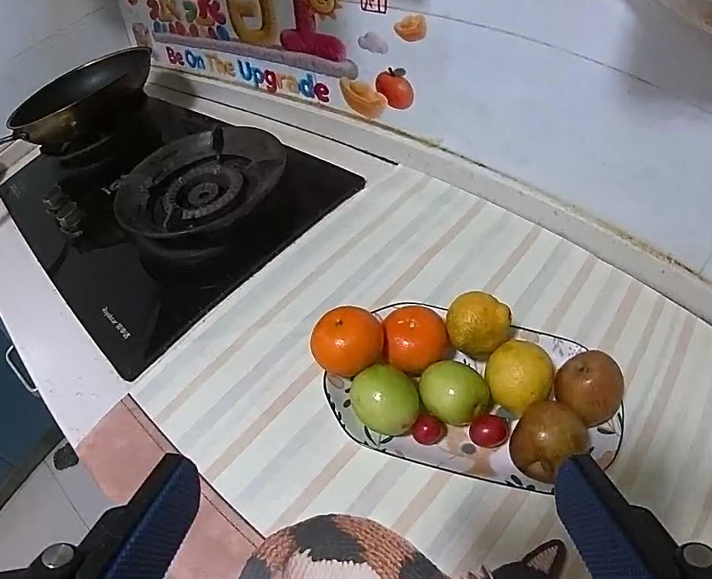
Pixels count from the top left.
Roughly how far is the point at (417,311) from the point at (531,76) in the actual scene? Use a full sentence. The direct distance between the point at (417,311) and the point at (531,76) works out to 0.283 metres.
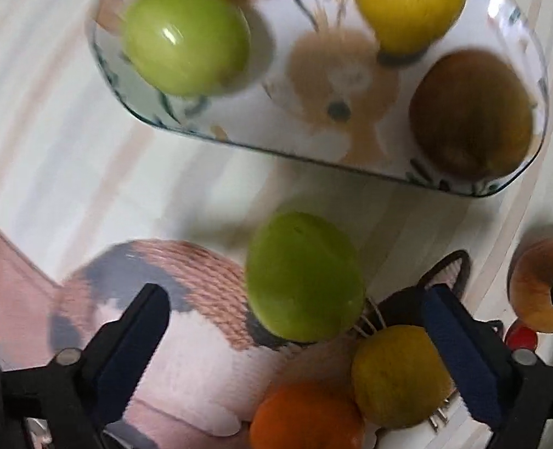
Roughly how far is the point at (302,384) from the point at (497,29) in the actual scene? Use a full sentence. The direct distance between the point at (302,384) and the point at (497,29) works out to 0.251 metres.
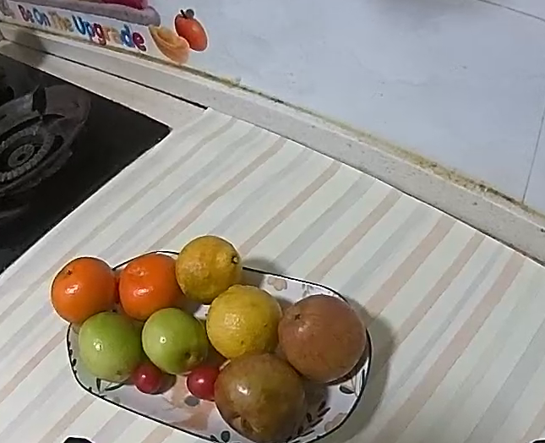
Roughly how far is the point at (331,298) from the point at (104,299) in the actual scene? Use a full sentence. The direct distance between the point at (331,298) and the point at (104,299) works out to 0.196 metres.
